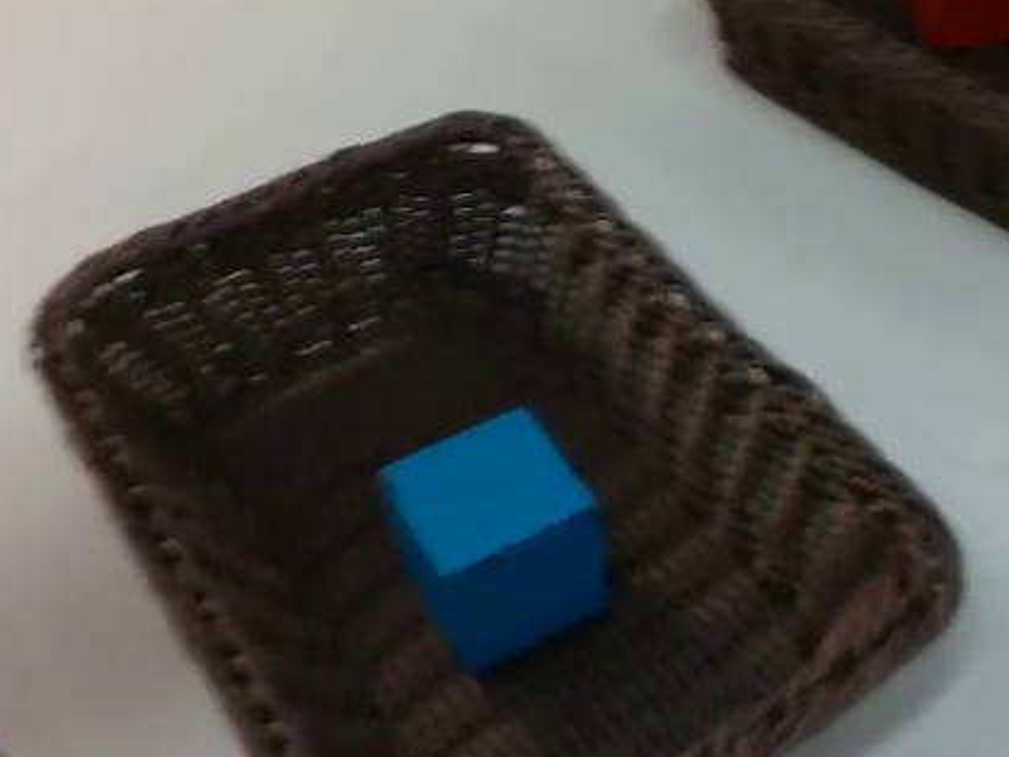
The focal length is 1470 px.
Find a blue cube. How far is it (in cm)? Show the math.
Pixel: (502, 533)
Edges: (452, 438), (551, 635)
Apparent size = √((551 − 452)² + (635 − 438)²) = 220 px
Actual size ≈ 6.7 cm
Depth = focal length × actual size ÷ apparent size = 1470 × 6.7 ÷ 220 = 44.8 cm
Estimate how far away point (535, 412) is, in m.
0.524
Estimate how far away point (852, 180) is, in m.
0.617
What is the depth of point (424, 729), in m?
0.439
